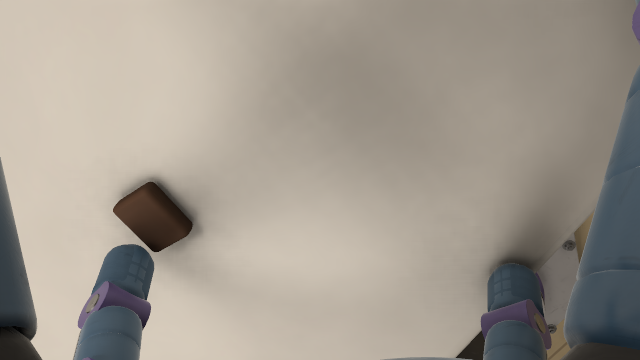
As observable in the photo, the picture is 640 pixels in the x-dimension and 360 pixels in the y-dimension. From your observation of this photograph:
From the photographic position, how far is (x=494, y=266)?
0.22 metres

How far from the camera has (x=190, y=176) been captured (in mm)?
217

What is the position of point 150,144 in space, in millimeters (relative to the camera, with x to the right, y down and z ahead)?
(-73, -15, 211)

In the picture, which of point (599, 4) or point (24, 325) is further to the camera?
point (599, 4)

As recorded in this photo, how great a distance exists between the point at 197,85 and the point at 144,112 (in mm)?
28

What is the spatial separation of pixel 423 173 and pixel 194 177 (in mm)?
100

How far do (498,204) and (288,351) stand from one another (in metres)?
0.14

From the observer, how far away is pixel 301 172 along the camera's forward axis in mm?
209

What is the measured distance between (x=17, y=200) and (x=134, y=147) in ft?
0.24

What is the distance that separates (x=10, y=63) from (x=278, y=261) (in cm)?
14.2

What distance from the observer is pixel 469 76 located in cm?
17.9

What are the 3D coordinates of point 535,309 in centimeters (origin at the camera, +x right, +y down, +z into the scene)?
(8.6, 5.2, 19.5)

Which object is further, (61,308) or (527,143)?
(61,308)

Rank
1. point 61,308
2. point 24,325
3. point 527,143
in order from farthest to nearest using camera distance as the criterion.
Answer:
point 61,308 → point 527,143 → point 24,325

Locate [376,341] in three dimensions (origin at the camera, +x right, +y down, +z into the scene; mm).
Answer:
(30, 85, 257)

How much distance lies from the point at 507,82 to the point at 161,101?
0.14m

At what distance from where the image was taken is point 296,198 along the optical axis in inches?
8.51

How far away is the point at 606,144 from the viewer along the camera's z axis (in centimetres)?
18.6

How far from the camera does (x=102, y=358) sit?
0.16 meters

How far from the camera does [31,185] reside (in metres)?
0.23

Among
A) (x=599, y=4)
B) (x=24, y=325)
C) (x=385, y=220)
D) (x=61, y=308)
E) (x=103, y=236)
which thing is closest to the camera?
(x=24, y=325)

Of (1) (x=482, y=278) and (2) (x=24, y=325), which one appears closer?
(2) (x=24, y=325)

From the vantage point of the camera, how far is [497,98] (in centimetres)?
18.2
